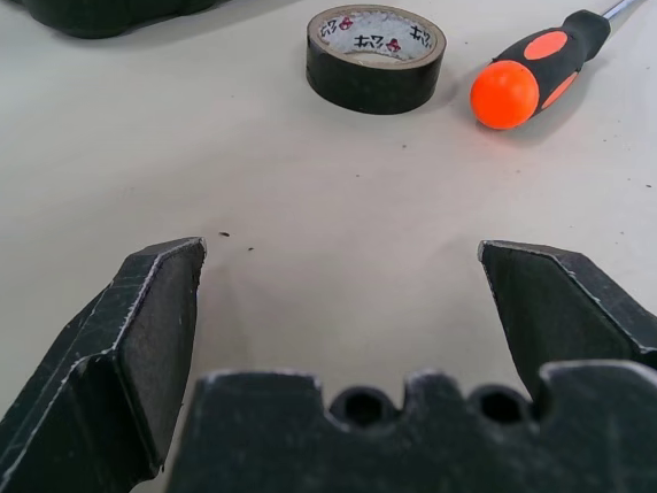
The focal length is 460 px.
Question: Next: the surface at (438, 156) or the surface at (593, 292), which is closer to the camera? Answer in a sentence.
Answer: Of the surface at (438, 156) and the surface at (593, 292), the camera is closer to the surface at (593, 292).

Question: Give the depth of the surface at (434, 283) relative to the camera. Answer in a sentence.
Answer: Along the camera's viewing axis, the surface at (434, 283) is 115 mm out.

Question: Could you estimate how far the surface at (136, 194) is from the camera? Answer in a sentence.
Answer: The z-distance from the camera to the surface at (136, 194) is 131 mm.

